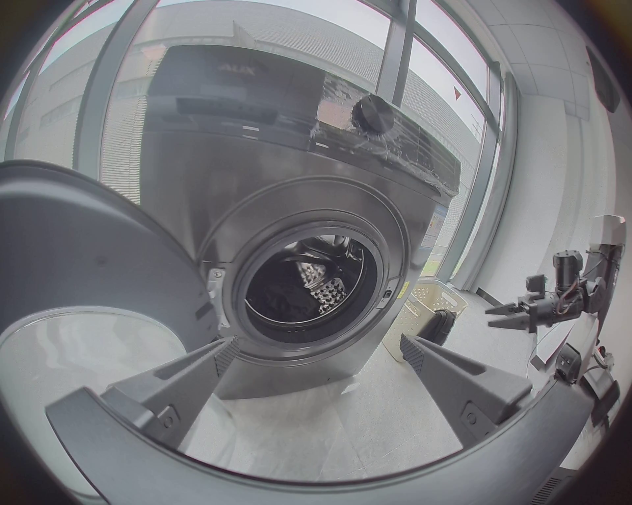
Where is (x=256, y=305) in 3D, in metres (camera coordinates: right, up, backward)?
(-0.164, -0.149, -0.456)

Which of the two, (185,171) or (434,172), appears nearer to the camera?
(185,171)

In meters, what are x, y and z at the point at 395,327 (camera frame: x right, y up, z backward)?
(0.392, -0.365, -0.747)

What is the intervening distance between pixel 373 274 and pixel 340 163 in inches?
10.02

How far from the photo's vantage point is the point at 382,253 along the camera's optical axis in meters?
0.341

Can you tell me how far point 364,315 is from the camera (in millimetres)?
419

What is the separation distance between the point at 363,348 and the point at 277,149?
58.0 cm

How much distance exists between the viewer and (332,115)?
17.9 cm

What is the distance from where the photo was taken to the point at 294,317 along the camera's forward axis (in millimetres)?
459

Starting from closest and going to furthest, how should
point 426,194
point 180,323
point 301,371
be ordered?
point 180,323 < point 426,194 < point 301,371

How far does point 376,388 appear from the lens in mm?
579

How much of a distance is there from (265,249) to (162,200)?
6.15 inches

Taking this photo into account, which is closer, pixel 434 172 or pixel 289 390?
pixel 434 172

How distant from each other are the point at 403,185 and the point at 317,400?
0.719 meters

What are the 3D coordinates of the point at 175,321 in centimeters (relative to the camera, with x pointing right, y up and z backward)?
(-15.4, -7.6, -14.8)

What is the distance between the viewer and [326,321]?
46.0 centimetres

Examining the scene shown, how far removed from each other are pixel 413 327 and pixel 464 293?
5.472ft

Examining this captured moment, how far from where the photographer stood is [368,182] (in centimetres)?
24.8

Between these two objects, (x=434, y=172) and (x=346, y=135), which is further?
(x=434, y=172)

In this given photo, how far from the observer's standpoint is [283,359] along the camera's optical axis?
0.387 metres

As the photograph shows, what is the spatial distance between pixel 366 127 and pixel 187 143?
0.228m

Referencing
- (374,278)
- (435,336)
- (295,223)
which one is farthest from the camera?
(435,336)

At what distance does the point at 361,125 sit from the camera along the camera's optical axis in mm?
194
